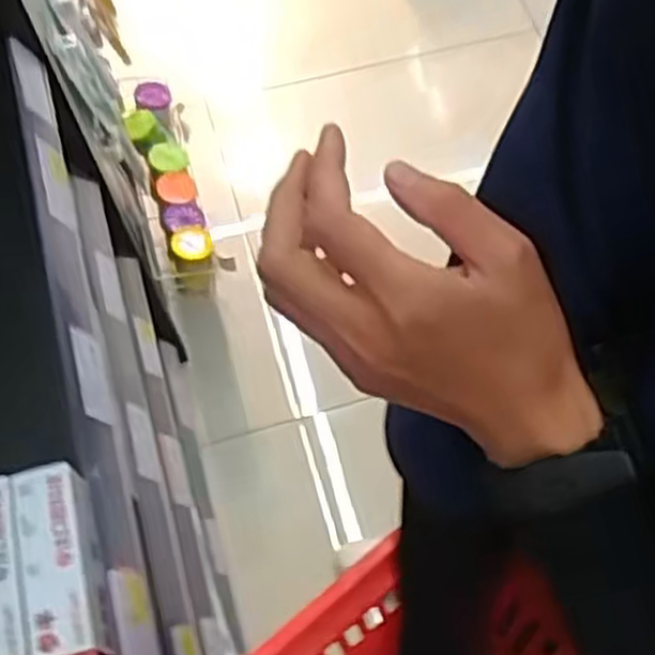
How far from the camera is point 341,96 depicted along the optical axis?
2.056m

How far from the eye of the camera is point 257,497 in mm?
1558

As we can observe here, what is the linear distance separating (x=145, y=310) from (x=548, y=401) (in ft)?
3.351

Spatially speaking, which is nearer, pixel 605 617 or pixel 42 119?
pixel 605 617

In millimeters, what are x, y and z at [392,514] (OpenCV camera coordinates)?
(113, 326, 1460)

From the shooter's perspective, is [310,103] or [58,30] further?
[310,103]

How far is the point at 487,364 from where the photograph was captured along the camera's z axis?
320mm

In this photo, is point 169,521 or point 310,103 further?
point 310,103

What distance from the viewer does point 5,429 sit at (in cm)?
71.6

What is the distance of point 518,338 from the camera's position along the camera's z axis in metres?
0.322

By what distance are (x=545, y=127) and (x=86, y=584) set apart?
0.505 metres

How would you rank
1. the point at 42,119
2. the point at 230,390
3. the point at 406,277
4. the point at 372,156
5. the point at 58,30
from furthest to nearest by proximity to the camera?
the point at 372,156 → the point at 230,390 → the point at 58,30 → the point at 42,119 → the point at 406,277

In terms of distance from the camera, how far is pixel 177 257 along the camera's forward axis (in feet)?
4.706

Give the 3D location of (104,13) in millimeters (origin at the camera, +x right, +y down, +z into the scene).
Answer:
(-332, -471, 1366)

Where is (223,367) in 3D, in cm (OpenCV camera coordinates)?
(-20.0, 8.1, 168.8)

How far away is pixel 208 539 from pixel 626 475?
1078mm

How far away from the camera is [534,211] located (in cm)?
32.4

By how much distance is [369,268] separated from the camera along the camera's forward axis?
0.313 m

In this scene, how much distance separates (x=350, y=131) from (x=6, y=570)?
66.41 inches

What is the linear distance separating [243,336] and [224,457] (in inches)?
10.62

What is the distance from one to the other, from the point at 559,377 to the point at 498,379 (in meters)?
0.027

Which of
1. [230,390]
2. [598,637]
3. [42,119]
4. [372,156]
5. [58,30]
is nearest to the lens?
[598,637]

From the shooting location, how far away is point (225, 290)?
1.647 meters
